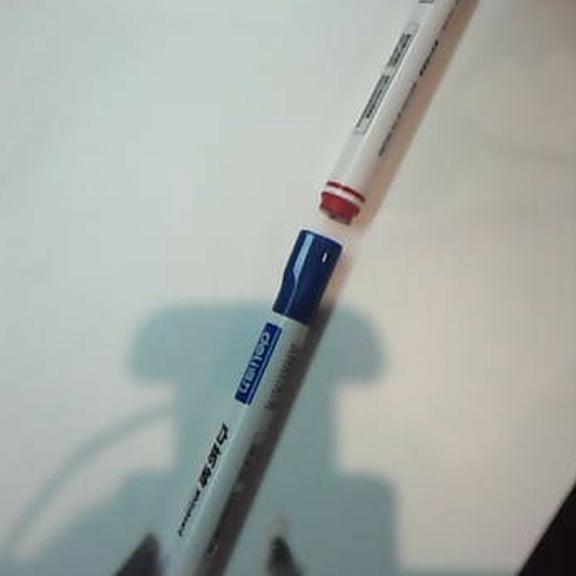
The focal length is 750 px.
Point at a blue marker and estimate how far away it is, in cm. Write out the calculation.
Position in the image: (259, 394)
Edge pixels: (218, 425), (259, 442)
Apparent size = √((259 − 218)² + (442 − 425)²) = 44 px
Real size ≈ 1.5 cm
Distance = focal length × real size / apparent size = 750 × 1.5 / 44 = 25.6 cm
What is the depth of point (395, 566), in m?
0.25
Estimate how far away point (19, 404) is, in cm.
27.2
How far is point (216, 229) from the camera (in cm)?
27.4
